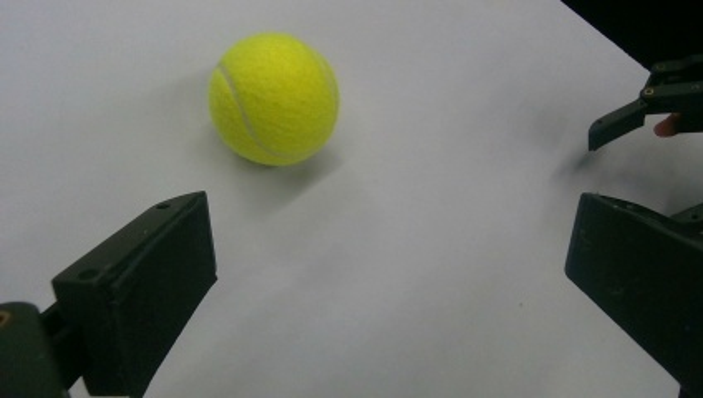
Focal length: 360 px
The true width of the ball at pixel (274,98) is 6.3 centimeters.
